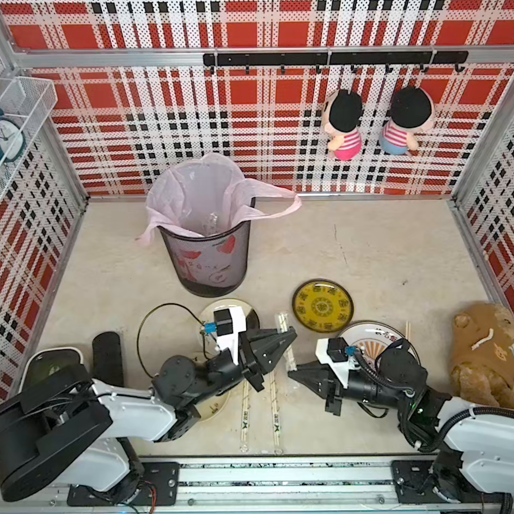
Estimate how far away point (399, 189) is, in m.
1.262
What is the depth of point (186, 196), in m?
0.958
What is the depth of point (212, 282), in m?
0.961
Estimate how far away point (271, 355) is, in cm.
67.4
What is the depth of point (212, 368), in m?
0.671
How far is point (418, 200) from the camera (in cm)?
124.8
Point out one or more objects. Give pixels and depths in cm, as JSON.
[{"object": "black mesh trash bin", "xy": [208, 265], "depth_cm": 89.1}, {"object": "pink plastic bin liner", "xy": [210, 195], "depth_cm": 96.4}]
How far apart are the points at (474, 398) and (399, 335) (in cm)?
20.5
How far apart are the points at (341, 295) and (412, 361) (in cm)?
38.3
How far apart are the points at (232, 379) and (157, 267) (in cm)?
49.9
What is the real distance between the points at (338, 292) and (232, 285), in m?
0.270
